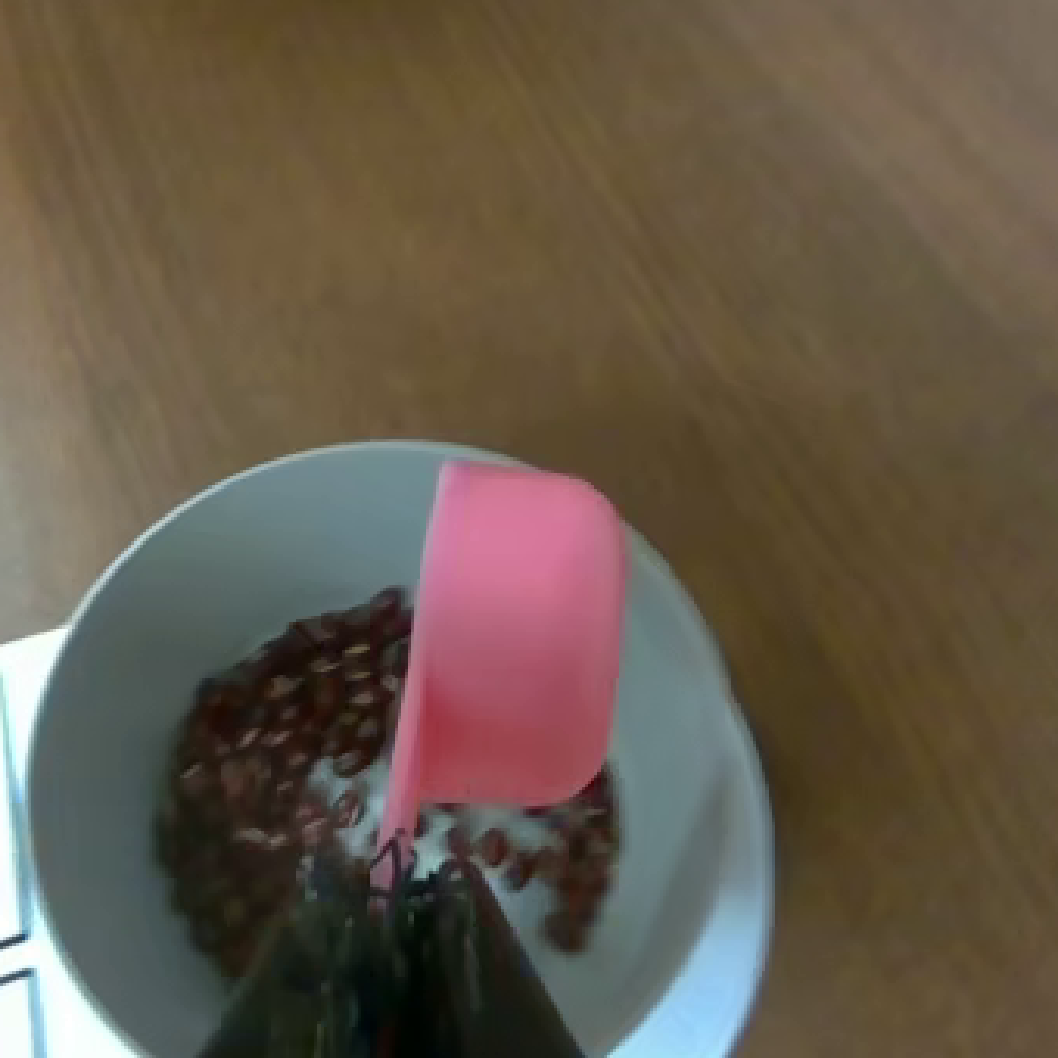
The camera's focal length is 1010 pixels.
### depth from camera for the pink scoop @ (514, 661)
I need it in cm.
10.9 centimetres

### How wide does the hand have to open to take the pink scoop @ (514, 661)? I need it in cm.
2.3 centimetres

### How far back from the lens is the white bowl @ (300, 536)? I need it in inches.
8.3 inches

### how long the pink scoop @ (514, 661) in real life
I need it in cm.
3.8 centimetres

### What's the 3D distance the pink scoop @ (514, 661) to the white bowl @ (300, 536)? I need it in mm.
109 millimetres

